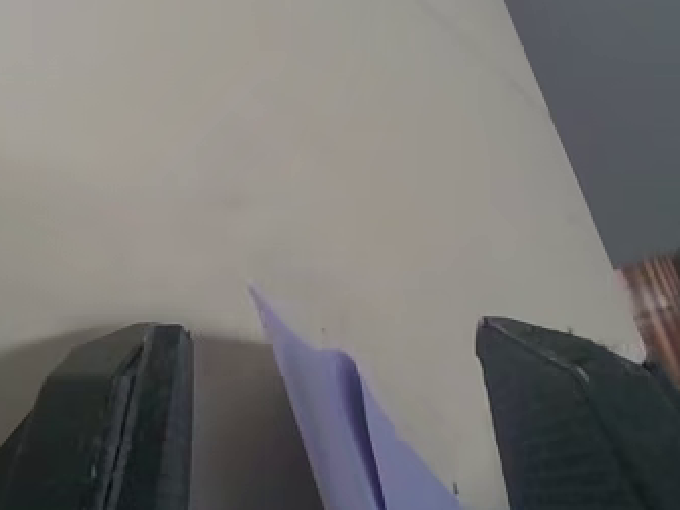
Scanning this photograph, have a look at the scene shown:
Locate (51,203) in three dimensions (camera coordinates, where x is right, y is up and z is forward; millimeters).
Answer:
(-39, 7, 105)

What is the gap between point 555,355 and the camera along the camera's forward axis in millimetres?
81

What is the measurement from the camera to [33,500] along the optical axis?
0.060 m

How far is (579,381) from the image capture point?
0.075 metres

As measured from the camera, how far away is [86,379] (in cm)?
7.1

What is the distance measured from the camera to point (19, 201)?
0.100 meters

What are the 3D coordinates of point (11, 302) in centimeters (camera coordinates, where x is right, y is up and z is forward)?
(-4.0, -0.6, 9.3)

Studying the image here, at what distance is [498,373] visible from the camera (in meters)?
0.096

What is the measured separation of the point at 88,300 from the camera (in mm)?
104

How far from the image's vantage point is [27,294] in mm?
96

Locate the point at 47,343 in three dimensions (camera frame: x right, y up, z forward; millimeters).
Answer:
(-36, -11, 96)

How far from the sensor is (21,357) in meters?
0.092
